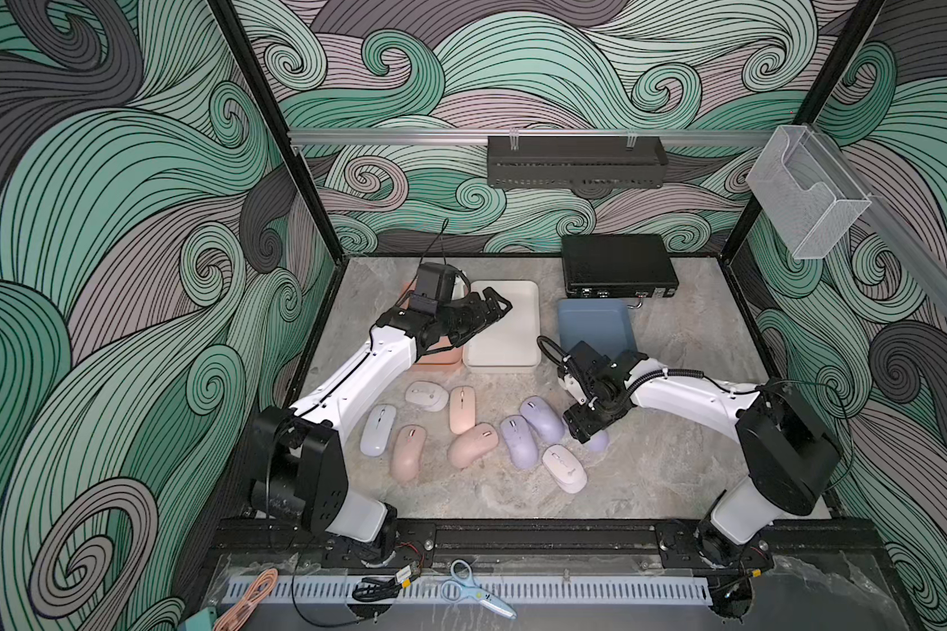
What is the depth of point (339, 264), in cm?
127.3
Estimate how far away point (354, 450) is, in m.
0.859
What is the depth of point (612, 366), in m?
0.656
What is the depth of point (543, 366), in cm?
97.9
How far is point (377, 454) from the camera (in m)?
0.857
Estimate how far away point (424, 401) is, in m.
0.911
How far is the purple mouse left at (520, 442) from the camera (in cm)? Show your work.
True size: about 11.4 cm
Edges: (511, 415), (530, 469)
Apparent size = sqrt((530 - 511)^2 + (469 - 415)^2) = 57 px
Focal length: about 410 px
Distance = focal length * true size / apparent size = 410 * 11.4 / 57 = 82.0 cm
